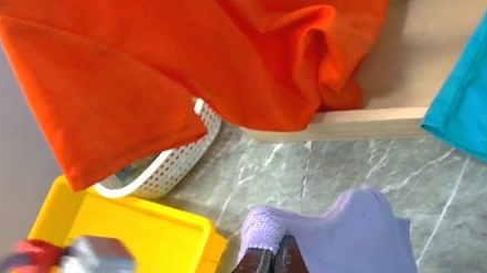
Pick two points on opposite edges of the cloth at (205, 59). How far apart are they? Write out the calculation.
True size ~ 33.4 cm
Opposite edges: (9, 59), (359, 59)
Size in the image = 359 - 9 = 350 px
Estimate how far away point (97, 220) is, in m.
0.76
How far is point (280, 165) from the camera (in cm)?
62.8
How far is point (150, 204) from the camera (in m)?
0.63
